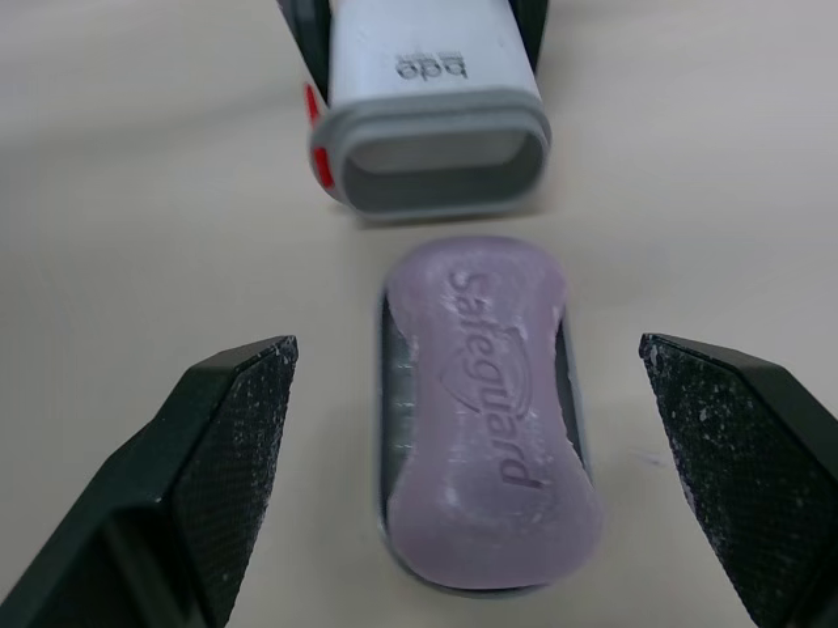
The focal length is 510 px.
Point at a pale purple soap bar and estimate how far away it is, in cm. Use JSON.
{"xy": [492, 506], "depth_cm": 10.0}
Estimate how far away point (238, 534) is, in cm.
7.1
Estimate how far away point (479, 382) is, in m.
0.11
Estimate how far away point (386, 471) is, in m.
0.12
